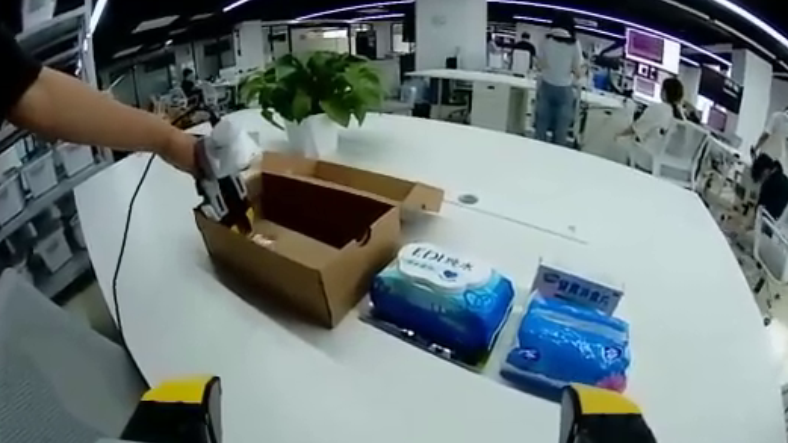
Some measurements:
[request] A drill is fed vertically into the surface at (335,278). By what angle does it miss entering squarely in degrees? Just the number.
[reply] 89
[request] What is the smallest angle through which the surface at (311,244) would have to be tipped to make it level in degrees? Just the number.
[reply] 3
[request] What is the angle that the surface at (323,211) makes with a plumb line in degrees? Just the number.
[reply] 6
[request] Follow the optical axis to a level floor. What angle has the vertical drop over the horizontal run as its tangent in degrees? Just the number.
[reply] 31
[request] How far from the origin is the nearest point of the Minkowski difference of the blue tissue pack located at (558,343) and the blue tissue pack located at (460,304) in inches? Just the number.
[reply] 0.8
